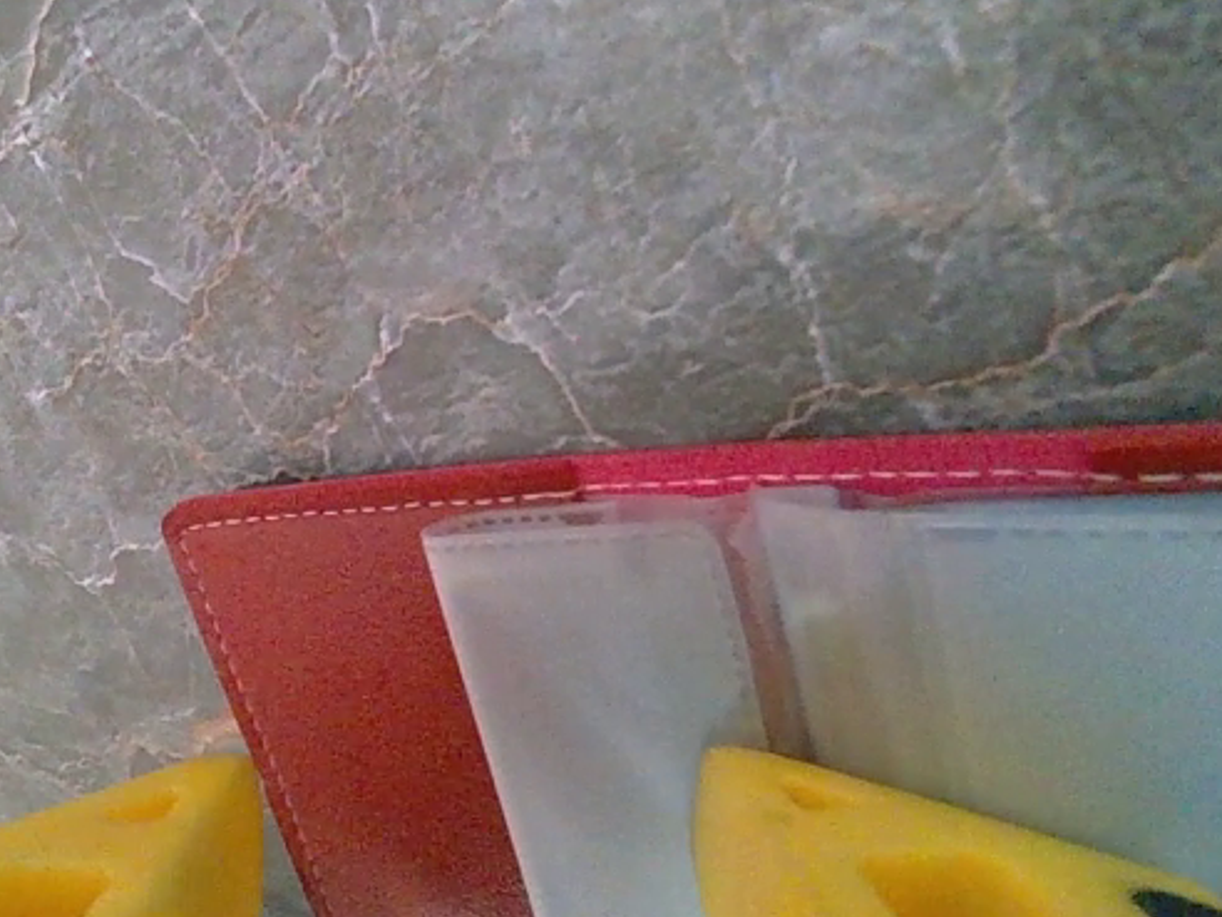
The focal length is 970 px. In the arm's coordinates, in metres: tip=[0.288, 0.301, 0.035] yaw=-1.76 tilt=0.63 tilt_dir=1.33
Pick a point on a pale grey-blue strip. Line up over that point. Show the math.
Pale grey-blue strip: pixel (592, 697)
Spot straight below the gripper: (528, 737)
Offset right in the picture ≈ 0.007 m
Offset up in the picture ≈ 0.007 m
Picture right, in the arm's axes = (cos(yaw), sin(yaw)) = (cos(-1.76), sin(-1.76)) = (-0.188, -0.982)
Picture up, in the arm's axes = (-sin(yaw), cos(yaw)) = (0.982, -0.188)
Move = offset right × picture right + offset up × picture up = 0.007 × (-0.188, -0.982) + 0.007 × (0.982, -0.188) = (0.006, -0.008) m
New position = tip + move = (0.288, 0.301) + (0.006, -0.008) = (0.294, 0.293) m
Length of the move = √(0.006² + (-0.008)²) = 0.010 m
Lined up already (within 0.02 m)? 0.010 < 0.02, so yes
